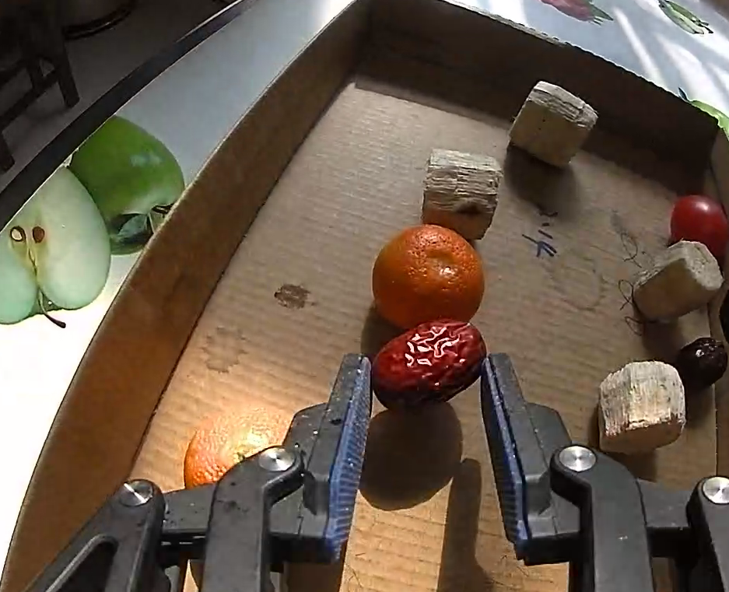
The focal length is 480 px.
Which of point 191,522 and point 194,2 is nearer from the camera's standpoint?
point 191,522

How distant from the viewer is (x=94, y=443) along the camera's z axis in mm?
103

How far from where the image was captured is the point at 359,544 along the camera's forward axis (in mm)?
117

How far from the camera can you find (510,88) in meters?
0.218

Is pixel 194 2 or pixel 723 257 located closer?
pixel 723 257

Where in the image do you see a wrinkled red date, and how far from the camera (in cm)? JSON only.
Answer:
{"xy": [429, 360], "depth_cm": 11.8}

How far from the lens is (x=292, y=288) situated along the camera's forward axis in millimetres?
153

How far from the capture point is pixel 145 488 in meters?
0.075

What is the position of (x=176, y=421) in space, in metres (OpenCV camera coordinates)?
(-0.054, 0.037, 0.128)

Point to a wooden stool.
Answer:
(1, 53)

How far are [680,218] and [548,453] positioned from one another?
0.151m

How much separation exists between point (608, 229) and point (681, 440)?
0.094m

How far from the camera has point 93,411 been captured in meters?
0.101

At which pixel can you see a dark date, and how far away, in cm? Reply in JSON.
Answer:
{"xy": [703, 360], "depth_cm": 14.0}

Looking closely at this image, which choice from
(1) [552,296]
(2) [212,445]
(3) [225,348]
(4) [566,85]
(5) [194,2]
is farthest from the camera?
(5) [194,2]

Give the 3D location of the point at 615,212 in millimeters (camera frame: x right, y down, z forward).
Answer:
(110, -35, 188)

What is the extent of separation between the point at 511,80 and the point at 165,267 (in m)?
0.187

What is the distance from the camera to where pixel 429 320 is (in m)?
0.129

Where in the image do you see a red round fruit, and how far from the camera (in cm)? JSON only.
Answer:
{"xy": [699, 222], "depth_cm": 16.6}

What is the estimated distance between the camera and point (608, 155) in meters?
0.207

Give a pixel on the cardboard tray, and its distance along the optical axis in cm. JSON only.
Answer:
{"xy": [180, 216], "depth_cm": 12.3}

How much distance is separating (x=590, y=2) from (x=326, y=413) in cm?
40.6
